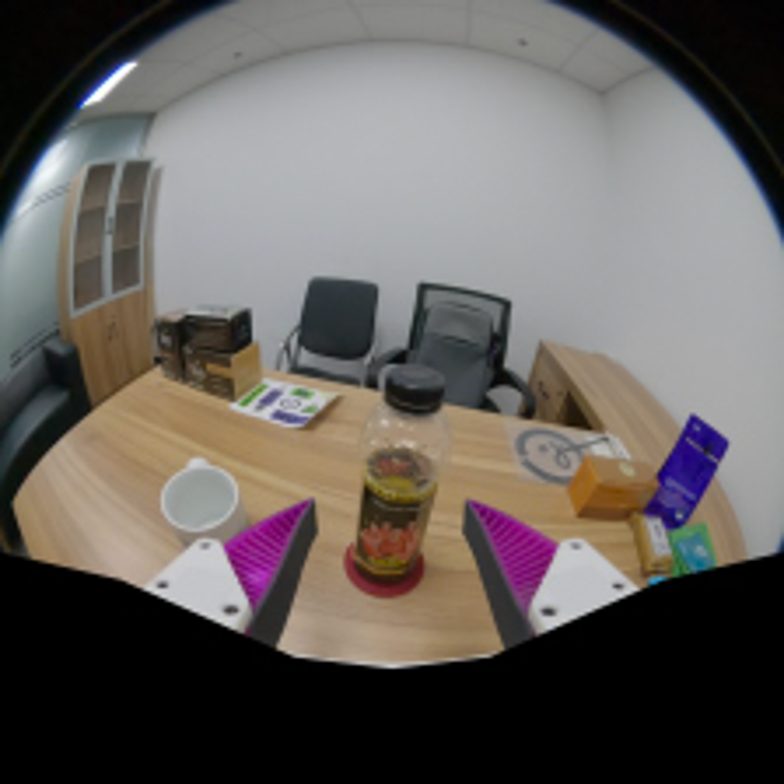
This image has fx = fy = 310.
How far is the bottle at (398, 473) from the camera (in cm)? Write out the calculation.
Actual size ≈ 5.2 cm
Opposite edges: (367, 469), (439, 479)
Apparent size = √((439 − 367)² + (479 − 469)²) = 73 px
Distance from the camera = focal length × actual size ÷ apparent size = 310 × 5.2 ÷ 73 = 22.1 cm
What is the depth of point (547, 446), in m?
0.548
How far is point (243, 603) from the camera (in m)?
0.060
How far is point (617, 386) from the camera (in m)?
0.925
